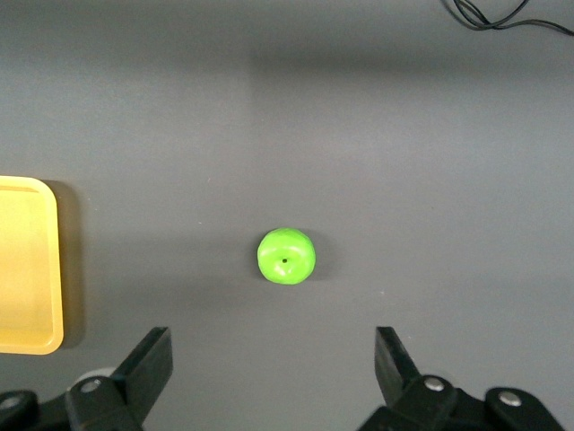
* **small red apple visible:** nope
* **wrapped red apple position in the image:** can't see any wrapped red apple
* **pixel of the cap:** no cap in view
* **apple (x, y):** [287, 256]
